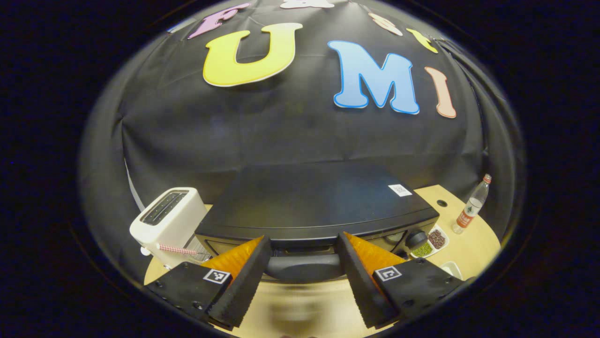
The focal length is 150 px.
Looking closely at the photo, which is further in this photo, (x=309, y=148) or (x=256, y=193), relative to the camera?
(x=309, y=148)

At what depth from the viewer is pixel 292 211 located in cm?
18.5

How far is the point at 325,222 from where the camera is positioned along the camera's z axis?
0.532 ft

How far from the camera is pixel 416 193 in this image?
0.197m

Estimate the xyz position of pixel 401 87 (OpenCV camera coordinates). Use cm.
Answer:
(33.9, -32.4, 33.9)

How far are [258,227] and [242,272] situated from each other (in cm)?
8.5

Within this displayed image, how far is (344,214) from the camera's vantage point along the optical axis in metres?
0.173

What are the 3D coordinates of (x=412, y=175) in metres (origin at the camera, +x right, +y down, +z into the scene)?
(0.470, 0.014, 0.499)

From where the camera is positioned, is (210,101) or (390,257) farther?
(210,101)

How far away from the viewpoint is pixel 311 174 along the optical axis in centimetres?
29.1

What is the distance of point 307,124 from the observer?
392mm

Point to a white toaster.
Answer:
[166, 220]

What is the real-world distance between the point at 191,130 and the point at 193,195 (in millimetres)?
240

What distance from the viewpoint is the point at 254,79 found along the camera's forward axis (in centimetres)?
31.7

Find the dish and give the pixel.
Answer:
(429,241)

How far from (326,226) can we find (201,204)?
1.073ft

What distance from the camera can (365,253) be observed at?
0.303 feet

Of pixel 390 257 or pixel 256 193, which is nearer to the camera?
pixel 390 257

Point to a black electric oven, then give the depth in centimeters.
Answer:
(314, 202), 20.4 centimeters

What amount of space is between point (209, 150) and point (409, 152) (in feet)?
2.265
